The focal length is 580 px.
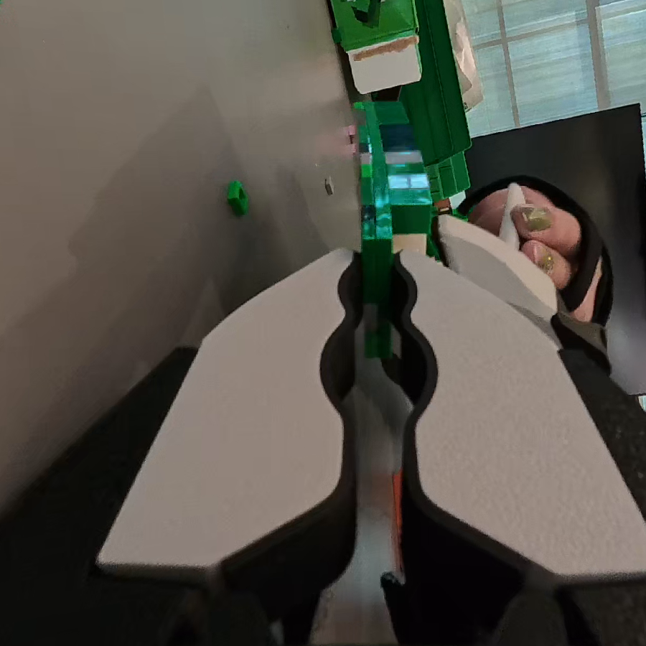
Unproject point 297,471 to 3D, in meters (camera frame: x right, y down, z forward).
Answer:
(-0.003, 0.019, 0.076)

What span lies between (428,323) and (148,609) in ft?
0.197

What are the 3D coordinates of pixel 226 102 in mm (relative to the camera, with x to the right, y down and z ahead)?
(-31, -75, 195)

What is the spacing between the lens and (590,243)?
21.7 centimetres

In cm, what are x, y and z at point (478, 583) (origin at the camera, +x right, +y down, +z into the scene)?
(1.9, 3.1, 7.0)

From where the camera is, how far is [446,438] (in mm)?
79

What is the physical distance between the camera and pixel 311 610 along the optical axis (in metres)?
0.181

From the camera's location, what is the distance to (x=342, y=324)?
101 mm

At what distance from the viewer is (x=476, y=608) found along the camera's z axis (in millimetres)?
72

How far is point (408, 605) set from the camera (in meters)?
0.266

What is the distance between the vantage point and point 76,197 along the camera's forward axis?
10.6cm

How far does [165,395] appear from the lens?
0.089 m

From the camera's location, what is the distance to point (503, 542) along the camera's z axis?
0.066 meters
